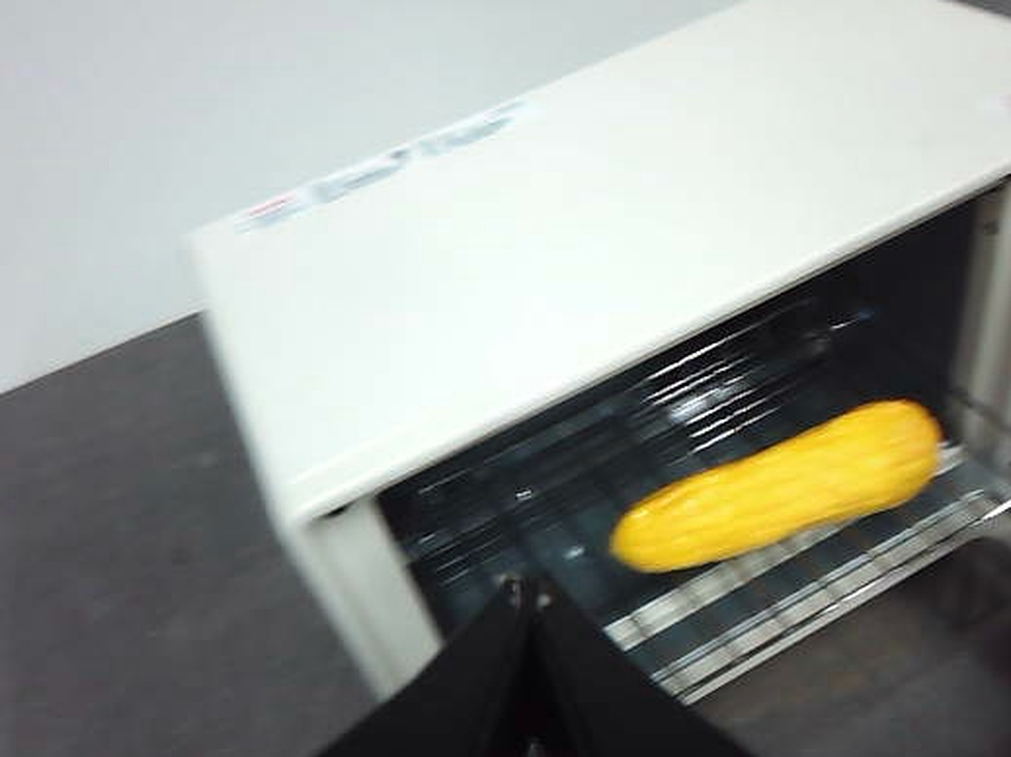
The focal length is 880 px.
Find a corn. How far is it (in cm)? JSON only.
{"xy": [779, 484], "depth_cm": 34.1}
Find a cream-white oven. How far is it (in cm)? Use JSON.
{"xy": [672, 186], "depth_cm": 34.2}
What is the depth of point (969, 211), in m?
0.347
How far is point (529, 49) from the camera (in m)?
0.723
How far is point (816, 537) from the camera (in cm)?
40.5
